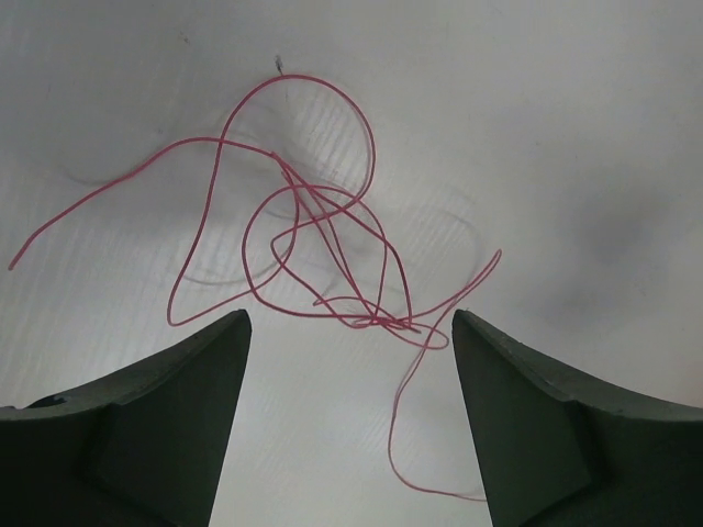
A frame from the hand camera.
Input: Estimate how far from the lens point (240,338) is. Report lengths in inches. Don't use digits.
Output: five inches
Input: Point (158,441) nearer to the lens than point (604,183)?
Output: yes
Input: What's the distance to point (671,304) from the camera position in inches? Don't use digits.
Output: twelve inches
Input: For this image, determine the depth of point (79,80). Report lengths in inches. Don't use digits.
Output: six inches
